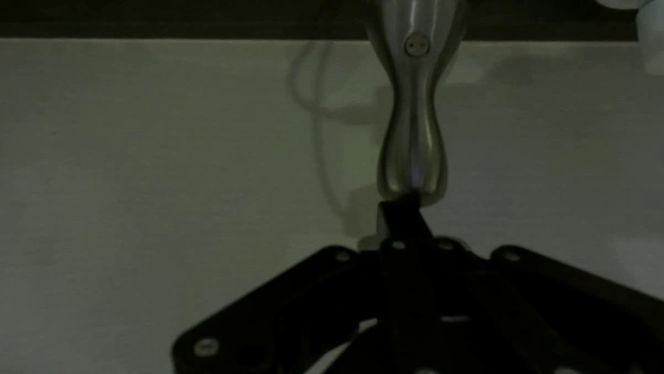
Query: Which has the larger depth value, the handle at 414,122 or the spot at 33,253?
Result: The spot at 33,253.
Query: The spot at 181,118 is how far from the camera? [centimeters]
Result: 32.1 cm.
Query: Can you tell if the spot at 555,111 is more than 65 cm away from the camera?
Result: No.
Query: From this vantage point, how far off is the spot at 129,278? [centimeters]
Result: 31.3 cm.
